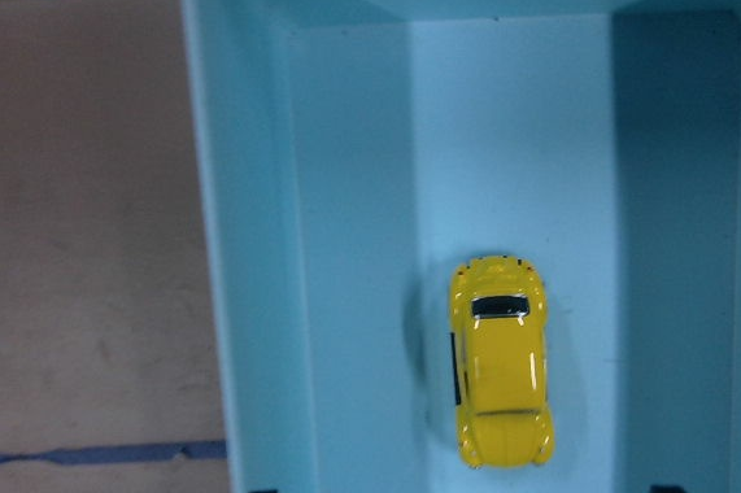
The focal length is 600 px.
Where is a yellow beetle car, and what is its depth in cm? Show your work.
Pixel: (496, 295)
Endpoints: (495, 256), (507, 465)
Apparent size = √((507 − 495)² + (465 − 256)²) = 209 px
Actual size ≈ 9.8 cm
Distance from the camera = focal length × actual size / apparent size = 600 × 9.8 / 209 = 28.1 cm
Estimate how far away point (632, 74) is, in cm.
28.9
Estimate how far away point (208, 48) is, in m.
0.202
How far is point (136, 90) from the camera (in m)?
0.296
